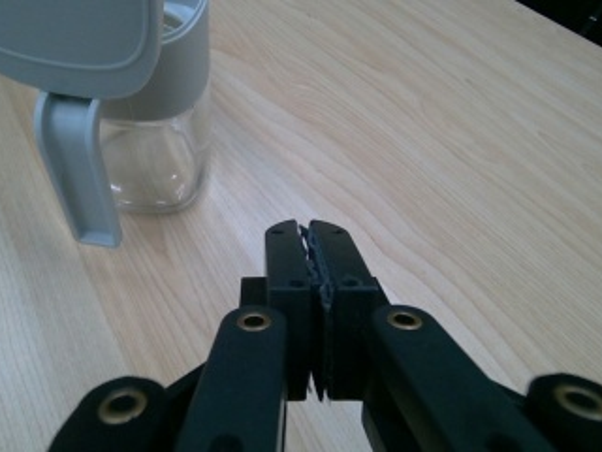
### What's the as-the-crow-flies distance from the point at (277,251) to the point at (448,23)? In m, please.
0.426 m

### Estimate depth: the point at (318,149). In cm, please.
28.4 cm

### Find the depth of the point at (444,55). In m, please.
0.387 m

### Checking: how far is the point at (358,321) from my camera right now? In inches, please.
3.1 in

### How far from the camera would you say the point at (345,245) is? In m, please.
0.097 m

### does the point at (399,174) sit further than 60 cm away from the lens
no

